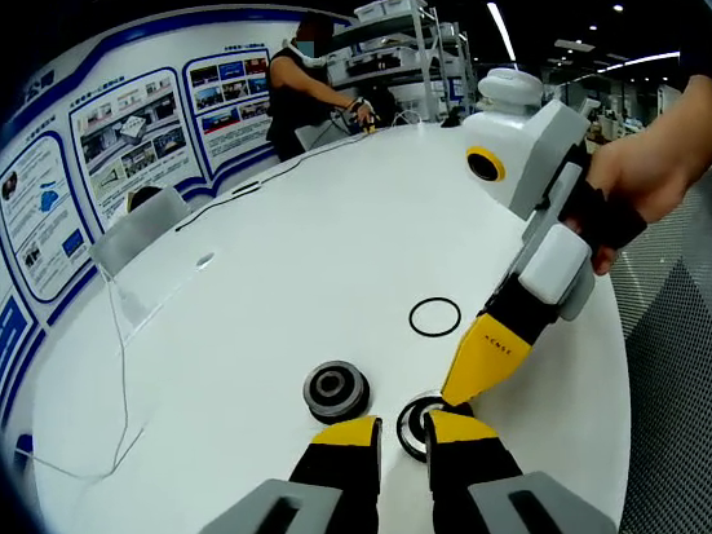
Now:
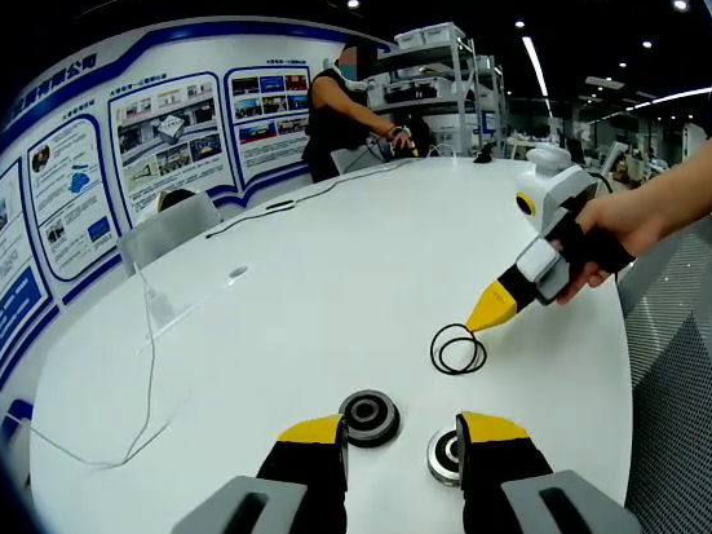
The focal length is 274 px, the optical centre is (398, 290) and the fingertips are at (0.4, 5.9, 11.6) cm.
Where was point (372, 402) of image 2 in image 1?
[337, 374]
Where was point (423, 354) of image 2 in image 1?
[400, 322]
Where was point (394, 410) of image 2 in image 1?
[363, 381]
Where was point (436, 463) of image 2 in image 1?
[410, 437]
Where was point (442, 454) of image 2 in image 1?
[417, 426]
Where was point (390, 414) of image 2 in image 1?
[358, 386]
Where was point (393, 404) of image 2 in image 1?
[361, 374]
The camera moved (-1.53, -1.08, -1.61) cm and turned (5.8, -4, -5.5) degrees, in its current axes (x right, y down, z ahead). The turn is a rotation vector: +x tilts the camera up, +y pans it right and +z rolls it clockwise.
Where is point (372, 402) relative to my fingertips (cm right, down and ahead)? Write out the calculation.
In image 1: (337, 374)
Lens distortion: small
With the camera's turn undone = (337, 374) rotated by (-5.8, 4, 5.5) degrees = (346, 398)
Disparity in x = 346 - 372 = -26 px
Pixels from centre = 346 - 398 = -52 px
Depth = (focal length * move right - pixels from centre * move ahead) / disparity = (274 * (-1.53) - (-52) * (-1.61)) / (-26) = (-419.22 - 83.72) / (-26) = -502.94 / (-26) = 19.3 cm
Right of the camera ≈ -2.0 cm
Down from the camera ≈ 8.5 cm
From the fingertips = (right, down, depth) - fingertips = (-2.0, 8.5, 19.3) - (0.4, 5.9, 11.6) = (-2.4, 2.6, 7.7) cm
Between the fingers? no
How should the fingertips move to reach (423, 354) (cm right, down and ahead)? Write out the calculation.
In image 1: (400, 322)
Lens distortion: small
With the camera's turn undone = (400, 322) rotated by (-5.8, 4, 5.5) degrees = (415, 352)
Disparity in x = 415 - 423 = -8 px, too small to triangulate
Depth by eye ≈ 24.9 cm
Right of the camera ≈ 2.3 cm
Down from the camera ≈ 6.0 cm
From the fingertips = (right, down, depth) - fingertips = (2.3, 6.0, 24.9) - (0.4, 5.9, 11.6) = (1.9, 0.1, 13.3) cm
Between the fingers? no
